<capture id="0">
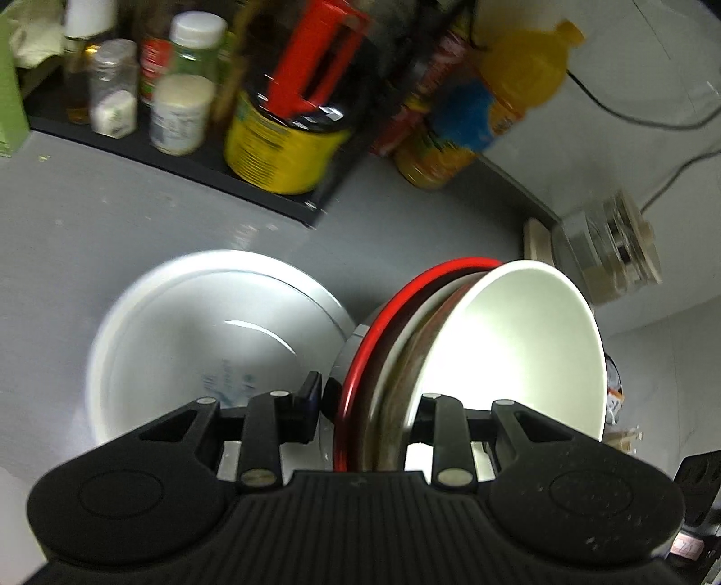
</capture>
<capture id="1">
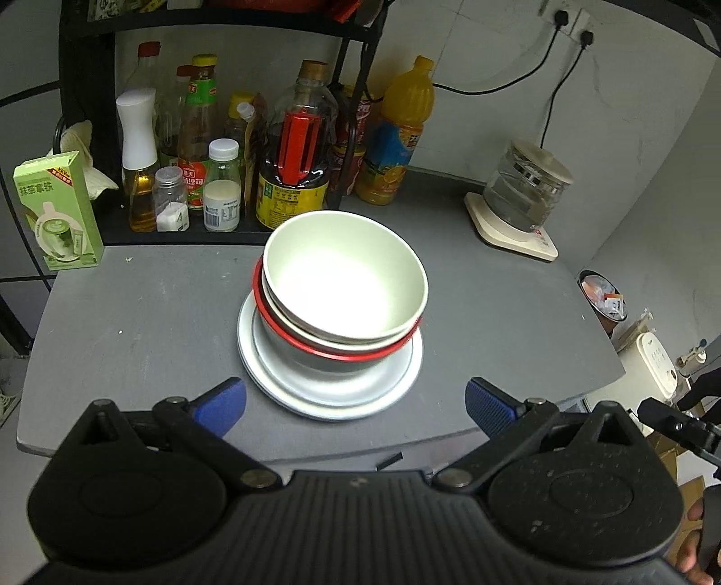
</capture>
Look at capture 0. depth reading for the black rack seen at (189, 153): 26.3 centimeters
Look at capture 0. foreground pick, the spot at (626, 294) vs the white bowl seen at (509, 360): The white bowl seen at (509, 360)
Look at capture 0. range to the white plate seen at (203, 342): 22.2 centimeters
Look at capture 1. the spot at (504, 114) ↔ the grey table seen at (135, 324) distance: 74.6 centimeters
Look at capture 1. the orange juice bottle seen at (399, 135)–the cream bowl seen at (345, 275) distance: 29.4 centimeters
